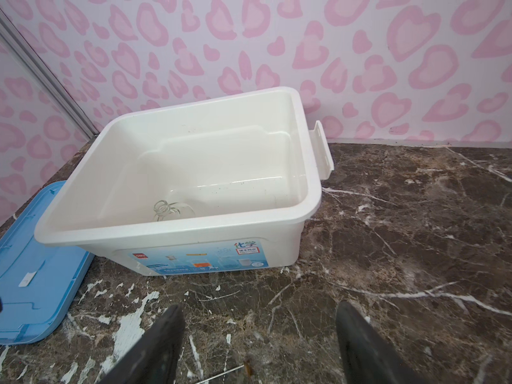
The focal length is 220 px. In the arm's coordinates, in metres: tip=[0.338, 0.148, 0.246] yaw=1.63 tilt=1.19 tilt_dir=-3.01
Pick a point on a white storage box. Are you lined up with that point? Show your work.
White storage box: at (231, 155)
Where the gripper would land, going straight down: (289, 364)
Error right in the image ≈ -0.076 m
Error up in the image ≈ 0.307 m
Image right, in the arm's axes = (cos(yaw), sin(yaw)) = (cos(1.63), sin(1.63)) = (-0.059, 0.998)
Image up, in the arm's axes = (-sin(yaw), cos(yaw)) = (-0.998, -0.059)
Move = error right × image right + error up × image up = -0.076 × (-0.059, 0.998) + 0.307 × (-0.998, -0.059) = (-0.302, -0.094) m
Target = tip + move = (0.338, 0.148) + (-0.302, -0.094) = (0.036, 0.054) m
Distance to move = √((-0.302)² + (-0.094)²) = 0.316 m
Lined up (within 0.02 m)? 0.316 ≥ 0.02, so no
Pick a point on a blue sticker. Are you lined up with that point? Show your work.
Blue sticker: at (239, 255)
Where the gripper would land, going straight down: (289, 364)
Error right in the image ≈ -0.052 m
Error up in the image ≈ 0.110 m
Image right, in the arm's axes = (cos(yaw), sin(yaw)) = (cos(1.63), sin(1.63)) = (-0.059, 0.998)
Image up, in the arm's axes = (-sin(yaw), cos(yaw)) = (-0.998, -0.059)
Move = error right × image right + error up × image up = -0.052 × (-0.059, 0.998) + 0.110 × (-0.998, -0.059) = (-0.107, -0.058) m
Target = tip + move = (0.338, 0.148) + (-0.107, -0.058) = (0.231, 0.090) m
Distance to move = √((-0.107)² + (-0.058)²) = 0.122 m
Lined up (within 0.02 m)? 0.122 ≥ 0.02, so no
